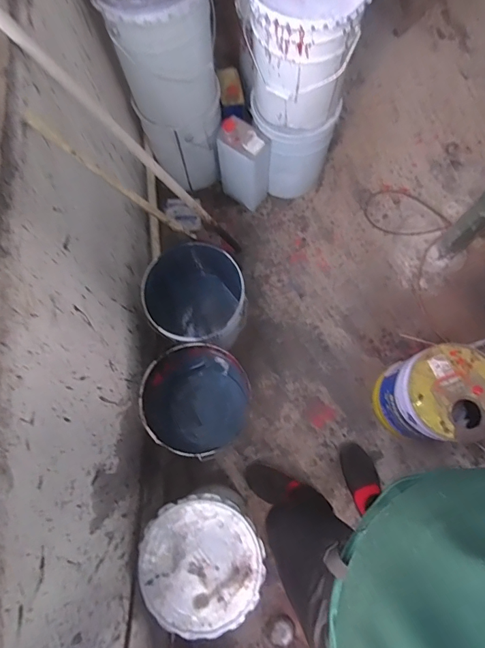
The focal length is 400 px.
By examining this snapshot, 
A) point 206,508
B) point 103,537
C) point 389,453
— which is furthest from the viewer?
point 389,453

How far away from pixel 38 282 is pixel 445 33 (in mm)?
2077

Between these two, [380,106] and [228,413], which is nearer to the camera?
[228,413]

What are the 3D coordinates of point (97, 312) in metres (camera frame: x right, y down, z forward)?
(-0.339, -0.026, 0.945)

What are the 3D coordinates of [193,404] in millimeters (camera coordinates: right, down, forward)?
(-160, 259, 1302)

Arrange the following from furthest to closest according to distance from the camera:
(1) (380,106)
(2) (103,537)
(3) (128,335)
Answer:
(1) (380,106), (3) (128,335), (2) (103,537)

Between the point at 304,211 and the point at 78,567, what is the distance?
135.2cm

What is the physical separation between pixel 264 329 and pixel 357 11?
2.998 feet

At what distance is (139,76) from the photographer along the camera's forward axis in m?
1.12

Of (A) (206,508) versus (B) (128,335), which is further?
(B) (128,335)

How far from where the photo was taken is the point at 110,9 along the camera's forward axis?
3.072ft

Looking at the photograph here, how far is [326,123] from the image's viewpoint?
1298 millimetres

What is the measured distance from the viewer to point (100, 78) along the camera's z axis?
3.762 ft

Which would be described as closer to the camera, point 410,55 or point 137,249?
point 137,249

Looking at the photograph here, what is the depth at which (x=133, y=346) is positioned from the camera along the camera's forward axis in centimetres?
118.6

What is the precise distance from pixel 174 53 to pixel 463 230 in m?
1.01

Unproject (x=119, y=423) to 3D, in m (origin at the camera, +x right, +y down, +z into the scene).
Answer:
(-0.308, 0.249, 1.011)

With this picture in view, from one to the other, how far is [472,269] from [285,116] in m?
0.87

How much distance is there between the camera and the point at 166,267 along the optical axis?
3.967 feet

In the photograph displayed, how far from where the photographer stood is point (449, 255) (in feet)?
4.86

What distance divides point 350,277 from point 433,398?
1.897ft

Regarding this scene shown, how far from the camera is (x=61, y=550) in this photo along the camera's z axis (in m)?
0.66

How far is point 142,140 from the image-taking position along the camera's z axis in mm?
1463
